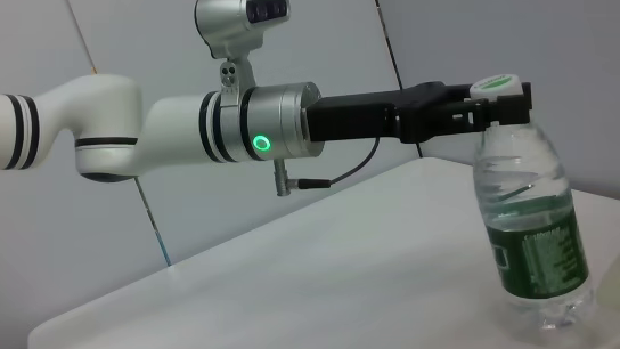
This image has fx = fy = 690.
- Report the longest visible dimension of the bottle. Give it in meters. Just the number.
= 0.152
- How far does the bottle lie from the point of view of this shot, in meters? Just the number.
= 0.464
